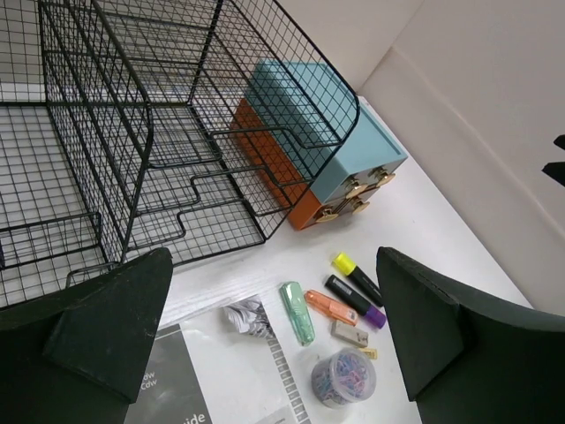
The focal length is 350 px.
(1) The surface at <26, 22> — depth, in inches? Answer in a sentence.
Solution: In this image, the depth of the surface at <26, 22> is roughly 16.8 inches.
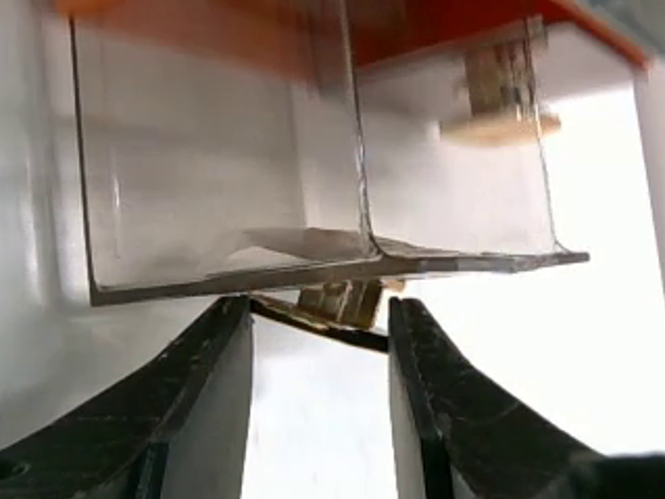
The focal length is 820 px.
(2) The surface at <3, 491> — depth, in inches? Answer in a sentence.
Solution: In this image, the depth of the surface at <3, 491> is roughly 2.6 inches.
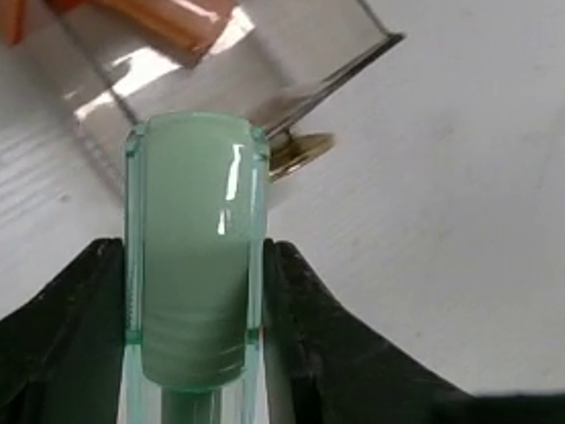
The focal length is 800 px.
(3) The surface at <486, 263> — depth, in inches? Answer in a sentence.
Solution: In this image, the depth of the surface at <486, 263> is roughly 12.4 inches.
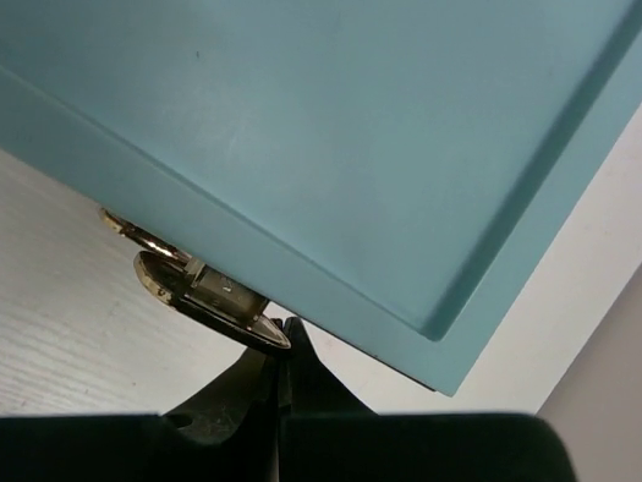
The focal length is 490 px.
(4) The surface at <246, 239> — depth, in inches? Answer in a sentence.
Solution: In this image, the depth of the surface at <246, 239> is roughly 2.9 inches.
